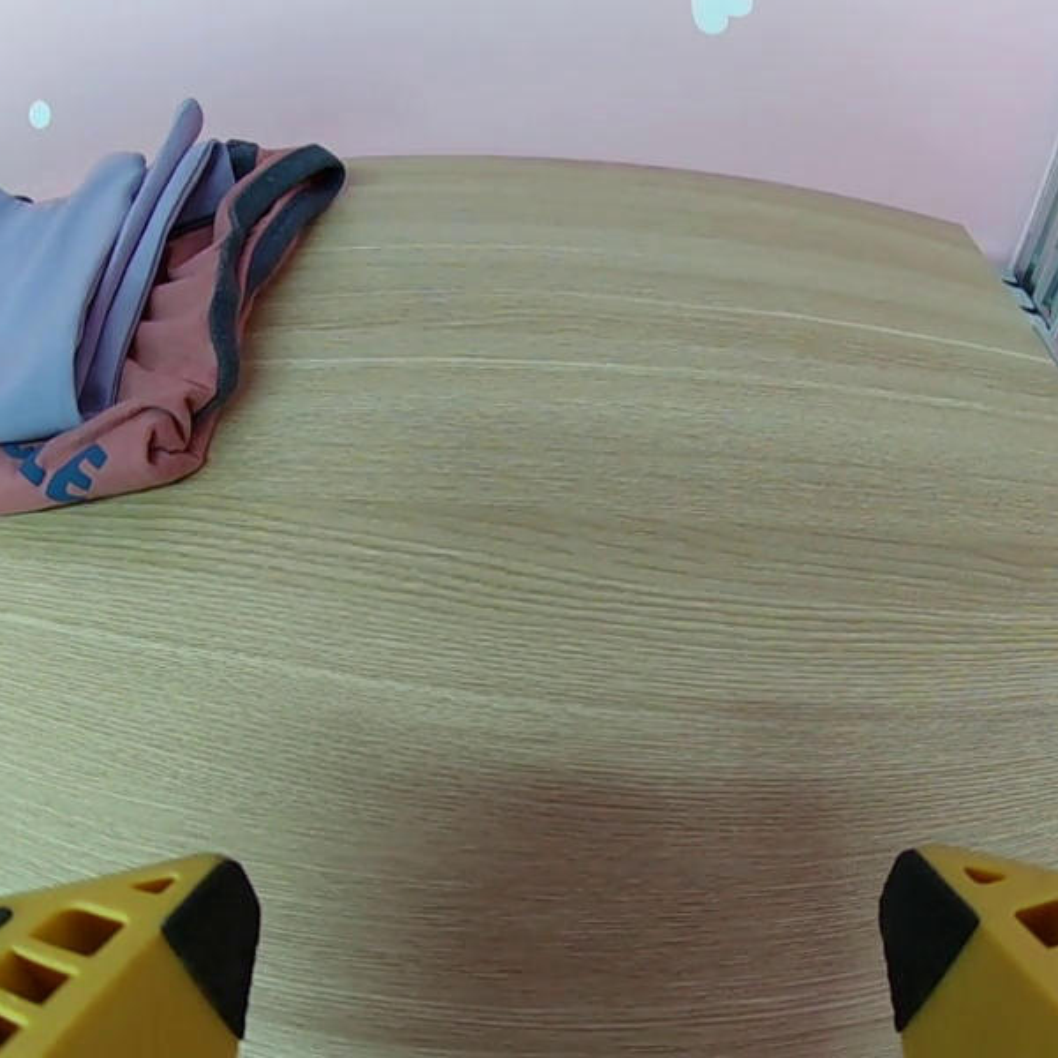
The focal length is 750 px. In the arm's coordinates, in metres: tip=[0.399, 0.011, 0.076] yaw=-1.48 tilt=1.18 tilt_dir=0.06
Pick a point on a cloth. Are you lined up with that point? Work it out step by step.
Cloth: pixel (150, 438)
Where the gripper would land, going straight down: (549, 970)
Offset right in the image ~ -0.127 m
Offset up in the image ~ 0.137 m
Image right, in the arm's axes = (cos(yaw), sin(yaw)) = (cos(-1.48), sin(-1.48)) = (0.091, -0.996)
Image up, in the arm's axes = (-sin(yaw), cos(yaw)) = (0.996, 0.091)
Move = offset right * image right + offset up * image up = -0.127 * (0.091, -0.996) + 0.137 * (0.996, 0.091) = (0.125, 0.139) m
New position = tip + move = (0.399, 0.011) + (0.125, 0.139) = (0.524, 0.150) m
Length of the move = sqrt(0.125**2 + 0.139**2) = 0.187 m
Lined up (within 0.02 m)? 0.187 >= 0.02, so no
